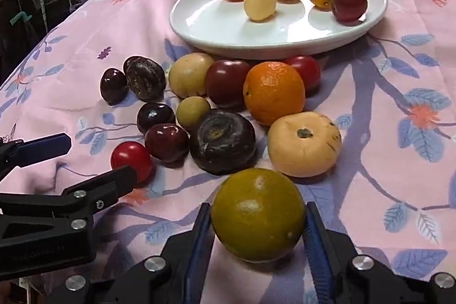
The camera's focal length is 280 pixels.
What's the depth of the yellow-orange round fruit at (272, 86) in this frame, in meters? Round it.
0.18 m.
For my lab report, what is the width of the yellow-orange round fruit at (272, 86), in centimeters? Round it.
4 cm.
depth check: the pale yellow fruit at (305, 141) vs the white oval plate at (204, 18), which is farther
The white oval plate.
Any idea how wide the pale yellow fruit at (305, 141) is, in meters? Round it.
0.04 m.
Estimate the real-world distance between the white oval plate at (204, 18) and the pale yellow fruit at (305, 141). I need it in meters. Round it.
0.25 m.
